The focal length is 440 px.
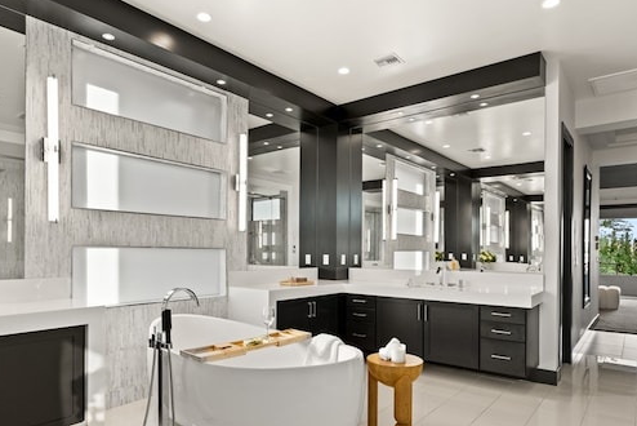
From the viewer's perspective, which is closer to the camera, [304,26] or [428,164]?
[304,26]

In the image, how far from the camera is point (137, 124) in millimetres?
3693

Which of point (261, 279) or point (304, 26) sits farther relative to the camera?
point (261, 279)

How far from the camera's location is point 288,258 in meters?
5.31

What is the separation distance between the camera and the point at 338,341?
303cm

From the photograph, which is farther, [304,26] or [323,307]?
[323,307]

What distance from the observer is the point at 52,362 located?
98.9 inches

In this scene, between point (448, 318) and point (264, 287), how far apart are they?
1.85 metres

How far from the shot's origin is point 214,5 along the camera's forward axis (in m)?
3.35

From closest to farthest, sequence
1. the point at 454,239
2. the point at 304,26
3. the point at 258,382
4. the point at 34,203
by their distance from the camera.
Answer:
the point at 258,382 < the point at 34,203 < the point at 304,26 < the point at 454,239

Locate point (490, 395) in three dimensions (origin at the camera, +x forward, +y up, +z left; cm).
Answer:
(384, -158, -148)

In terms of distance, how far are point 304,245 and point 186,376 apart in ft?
9.87

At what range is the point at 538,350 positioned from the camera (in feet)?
14.1

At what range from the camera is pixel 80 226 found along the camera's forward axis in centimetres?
325

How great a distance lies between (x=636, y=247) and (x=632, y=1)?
1180 cm

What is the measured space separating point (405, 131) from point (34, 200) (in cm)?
401

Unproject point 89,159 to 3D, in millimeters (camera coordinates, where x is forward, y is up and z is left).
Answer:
(3367, 415, 1785)

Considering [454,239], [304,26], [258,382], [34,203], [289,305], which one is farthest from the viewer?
[454,239]

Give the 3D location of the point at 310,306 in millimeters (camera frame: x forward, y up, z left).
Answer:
(4638, -991, 94)

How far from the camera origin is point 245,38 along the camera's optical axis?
152 inches

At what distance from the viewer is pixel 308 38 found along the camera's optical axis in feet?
12.8

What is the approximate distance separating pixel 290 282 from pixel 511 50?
10.3 feet

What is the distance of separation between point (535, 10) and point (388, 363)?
9.33 feet
